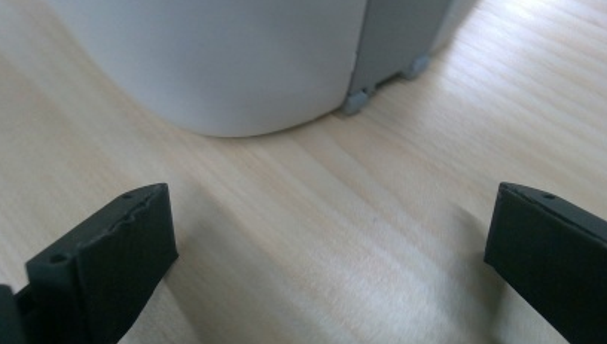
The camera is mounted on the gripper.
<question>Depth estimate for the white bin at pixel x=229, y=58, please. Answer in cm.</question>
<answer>7.7 centimetres</answer>
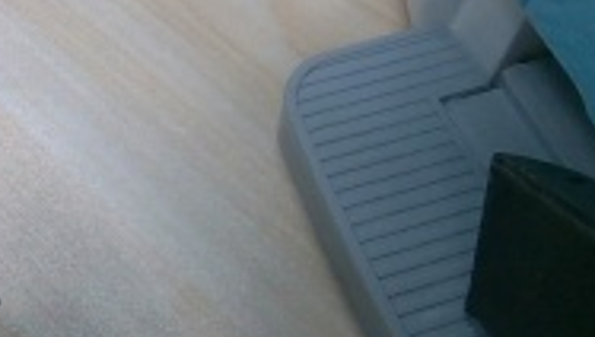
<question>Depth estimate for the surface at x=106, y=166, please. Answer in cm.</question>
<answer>12.5 centimetres</answer>
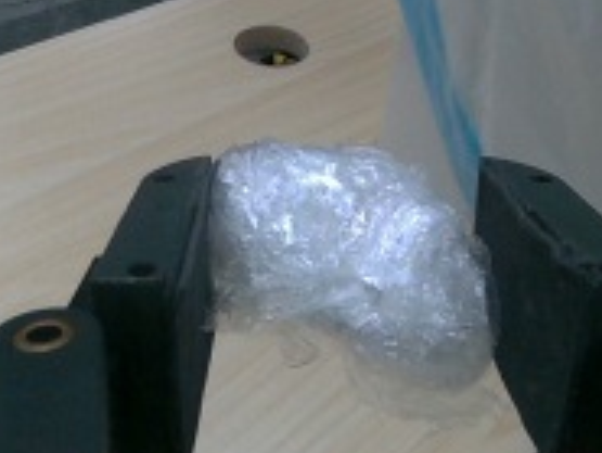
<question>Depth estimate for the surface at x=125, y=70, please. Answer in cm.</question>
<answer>41.8 centimetres</answer>
